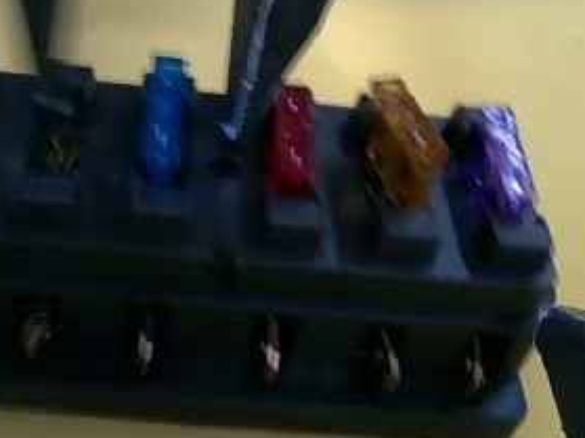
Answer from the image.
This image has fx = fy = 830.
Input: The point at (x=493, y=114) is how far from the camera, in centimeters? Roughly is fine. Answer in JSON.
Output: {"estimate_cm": 12}
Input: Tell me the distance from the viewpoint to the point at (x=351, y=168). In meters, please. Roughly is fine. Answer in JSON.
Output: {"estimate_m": 0.12}
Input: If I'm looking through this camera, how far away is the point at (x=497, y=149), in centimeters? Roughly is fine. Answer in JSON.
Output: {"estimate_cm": 12}
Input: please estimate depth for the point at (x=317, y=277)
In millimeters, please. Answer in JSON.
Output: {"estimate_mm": 108}
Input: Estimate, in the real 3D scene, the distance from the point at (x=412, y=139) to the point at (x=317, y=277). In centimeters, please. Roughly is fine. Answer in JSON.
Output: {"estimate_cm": 2}
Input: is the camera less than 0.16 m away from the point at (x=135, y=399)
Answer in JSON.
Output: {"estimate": true}
